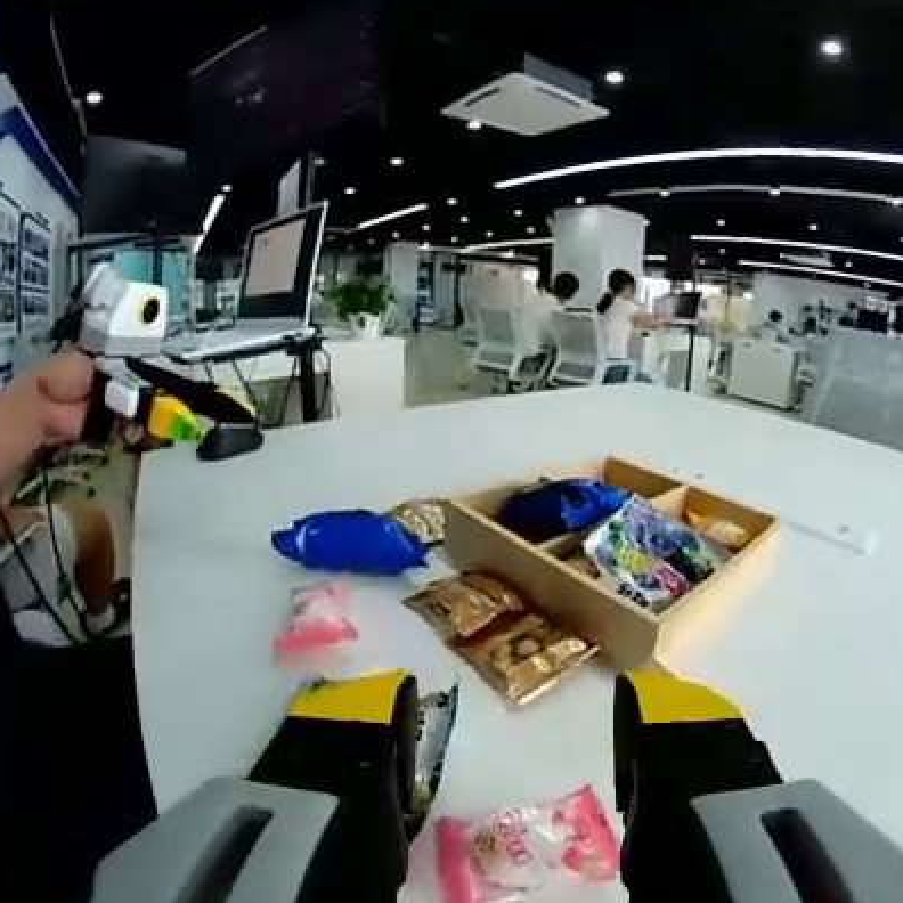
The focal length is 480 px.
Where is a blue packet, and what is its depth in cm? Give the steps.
Pixel: (365, 541)
Edge pixels: (348, 511), (348, 571)
Size in pixels = 571 - 511 = 60 px
Physical size ≈ 4.3 cm
Depth = focal length × physical size / size in pixels = 480 × 4.3 / 60 = 34.4 cm
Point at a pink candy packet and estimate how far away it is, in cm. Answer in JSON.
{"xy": [320, 621], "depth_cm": 25.5}
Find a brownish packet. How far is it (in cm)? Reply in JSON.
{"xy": [527, 655], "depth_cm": 25.5}
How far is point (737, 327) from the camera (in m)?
4.950
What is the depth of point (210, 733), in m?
0.178
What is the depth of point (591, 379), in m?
3.141
